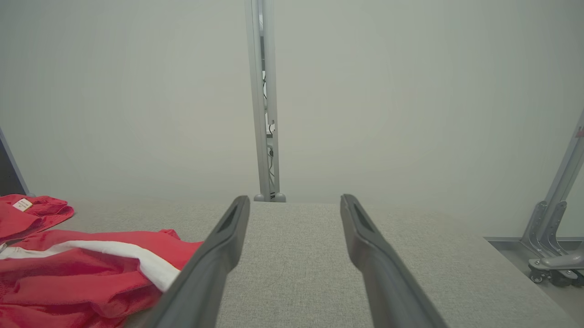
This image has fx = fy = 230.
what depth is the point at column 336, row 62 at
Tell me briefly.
About 65.2 centimeters from the camera.
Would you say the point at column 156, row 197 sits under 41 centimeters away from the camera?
No
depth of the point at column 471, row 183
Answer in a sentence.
I'd say 74.8 centimeters.
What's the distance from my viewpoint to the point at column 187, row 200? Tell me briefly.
Looks like 83.2 centimeters.
